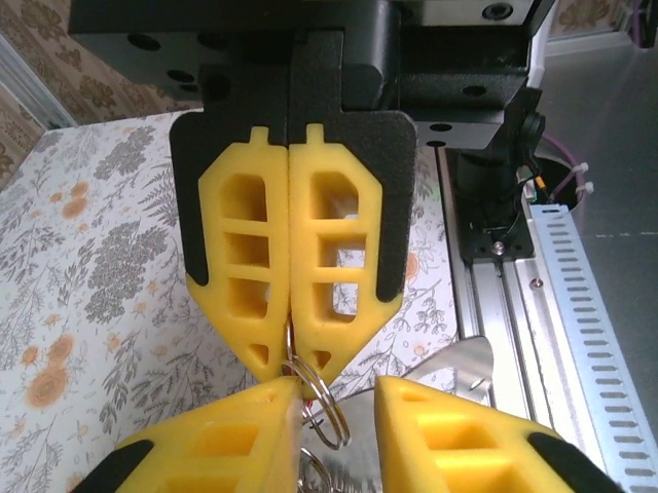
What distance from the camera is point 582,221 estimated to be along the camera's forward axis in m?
0.419

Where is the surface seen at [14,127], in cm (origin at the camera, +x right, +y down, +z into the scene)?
(-59.0, -22.2, 73.6)

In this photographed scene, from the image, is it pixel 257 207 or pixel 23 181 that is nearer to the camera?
pixel 257 207

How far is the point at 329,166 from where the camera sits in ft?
0.276

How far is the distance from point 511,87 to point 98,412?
45.9 cm

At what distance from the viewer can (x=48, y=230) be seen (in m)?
0.580

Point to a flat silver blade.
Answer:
(468, 359)

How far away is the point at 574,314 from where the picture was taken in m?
0.365

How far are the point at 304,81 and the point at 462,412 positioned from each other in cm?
7.1

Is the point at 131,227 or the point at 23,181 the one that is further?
the point at 23,181

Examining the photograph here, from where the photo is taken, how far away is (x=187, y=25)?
0.272 feet

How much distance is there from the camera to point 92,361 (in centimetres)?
43.6

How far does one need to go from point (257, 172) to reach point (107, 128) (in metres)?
0.765

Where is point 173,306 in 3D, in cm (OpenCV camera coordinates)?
(-18.3, 6.8, 45.8)

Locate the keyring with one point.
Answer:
[327, 396]

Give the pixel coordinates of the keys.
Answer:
(305, 409)

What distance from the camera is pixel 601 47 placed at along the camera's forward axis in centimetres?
57.9

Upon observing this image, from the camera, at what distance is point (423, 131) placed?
0.124 metres

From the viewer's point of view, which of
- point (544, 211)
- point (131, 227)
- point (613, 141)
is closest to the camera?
point (544, 211)

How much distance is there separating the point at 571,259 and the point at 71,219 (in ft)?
2.145
